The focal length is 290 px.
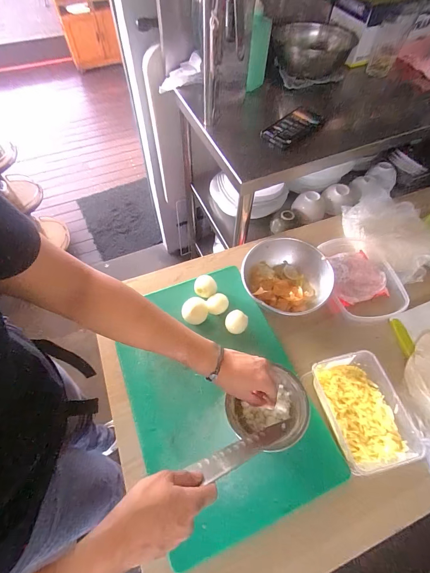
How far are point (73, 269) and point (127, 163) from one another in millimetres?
2104

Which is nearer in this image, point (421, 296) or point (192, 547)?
point (192, 547)

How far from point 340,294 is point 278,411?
270 mm

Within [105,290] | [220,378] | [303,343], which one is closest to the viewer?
[105,290]

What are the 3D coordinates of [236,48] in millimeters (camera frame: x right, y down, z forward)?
(47, -514, 621)

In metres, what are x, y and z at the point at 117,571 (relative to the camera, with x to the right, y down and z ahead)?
(-0.089, 0.259, 0.262)

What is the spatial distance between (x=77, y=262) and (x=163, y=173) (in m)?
0.931

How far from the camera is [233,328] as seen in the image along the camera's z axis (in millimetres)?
559

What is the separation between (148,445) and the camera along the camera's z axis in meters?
0.467

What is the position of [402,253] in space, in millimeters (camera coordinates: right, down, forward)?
(447, -79, 686)

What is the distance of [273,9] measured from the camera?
107.3 centimetres

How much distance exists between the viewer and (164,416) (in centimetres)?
49.7

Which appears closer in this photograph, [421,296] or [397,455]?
[397,455]

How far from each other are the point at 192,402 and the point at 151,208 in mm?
1503

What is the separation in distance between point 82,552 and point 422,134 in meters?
1.680

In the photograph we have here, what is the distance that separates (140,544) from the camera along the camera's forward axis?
0.885 ft

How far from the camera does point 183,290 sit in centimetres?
63.8

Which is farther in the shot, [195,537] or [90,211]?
[90,211]

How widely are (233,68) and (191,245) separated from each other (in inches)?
36.20

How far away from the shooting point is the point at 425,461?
0.464m

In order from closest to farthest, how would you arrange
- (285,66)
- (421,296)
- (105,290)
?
(105,290), (421,296), (285,66)

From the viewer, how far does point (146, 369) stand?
0.531 meters

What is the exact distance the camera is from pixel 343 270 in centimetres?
64.0
